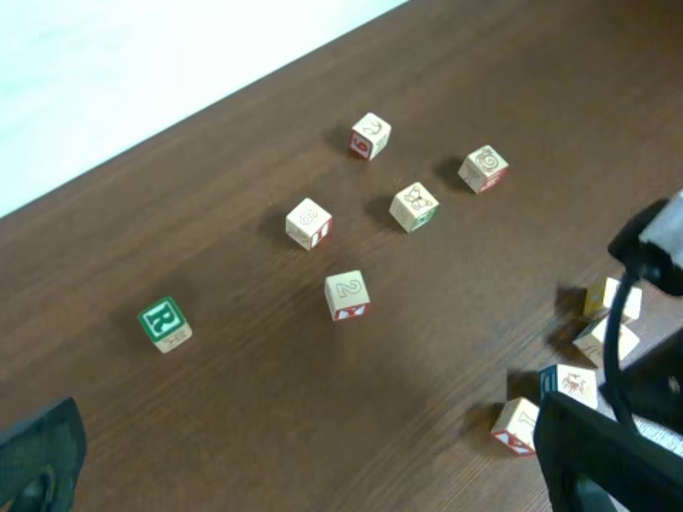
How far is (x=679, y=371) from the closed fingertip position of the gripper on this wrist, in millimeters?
229

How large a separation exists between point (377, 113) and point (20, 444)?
0.502m

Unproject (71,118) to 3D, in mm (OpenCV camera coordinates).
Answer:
(-244, -124, 401)

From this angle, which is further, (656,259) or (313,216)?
(313,216)

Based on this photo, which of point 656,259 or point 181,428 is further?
point 181,428

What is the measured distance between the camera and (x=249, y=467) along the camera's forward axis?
0.349m

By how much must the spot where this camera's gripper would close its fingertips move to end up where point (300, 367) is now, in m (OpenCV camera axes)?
(-0.028, 0.060, 0.293)

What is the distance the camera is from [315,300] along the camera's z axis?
41.7 centimetres

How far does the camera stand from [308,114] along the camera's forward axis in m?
0.516

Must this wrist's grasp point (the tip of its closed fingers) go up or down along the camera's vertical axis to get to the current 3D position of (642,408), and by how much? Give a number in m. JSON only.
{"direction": "down", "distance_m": 0.056}

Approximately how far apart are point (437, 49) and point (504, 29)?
10.4cm

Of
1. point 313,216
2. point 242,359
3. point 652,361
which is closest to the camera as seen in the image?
point 652,361

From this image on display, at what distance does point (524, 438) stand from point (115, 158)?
454 mm

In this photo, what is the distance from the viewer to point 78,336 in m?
0.381

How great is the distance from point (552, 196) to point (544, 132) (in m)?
0.088

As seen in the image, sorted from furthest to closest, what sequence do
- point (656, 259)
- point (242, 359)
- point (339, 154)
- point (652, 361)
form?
point (339, 154) > point (242, 359) > point (652, 361) > point (656, 259)

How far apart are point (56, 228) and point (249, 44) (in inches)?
10.73

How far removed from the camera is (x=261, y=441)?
14.11 inches

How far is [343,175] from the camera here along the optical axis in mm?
482

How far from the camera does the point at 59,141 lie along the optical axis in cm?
40.8

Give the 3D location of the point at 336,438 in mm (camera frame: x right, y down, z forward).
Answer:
(-5, 145, 365)

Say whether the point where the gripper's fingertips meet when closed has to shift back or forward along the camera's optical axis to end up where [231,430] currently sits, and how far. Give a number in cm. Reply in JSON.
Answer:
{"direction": "forward", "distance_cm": 26.5}

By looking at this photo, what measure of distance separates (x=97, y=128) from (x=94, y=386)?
0.241 m

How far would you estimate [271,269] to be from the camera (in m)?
0.426

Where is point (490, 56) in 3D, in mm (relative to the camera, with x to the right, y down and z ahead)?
(185, -250, 587)

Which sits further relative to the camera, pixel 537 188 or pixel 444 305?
pixel 537 188

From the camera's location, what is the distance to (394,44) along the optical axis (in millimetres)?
581
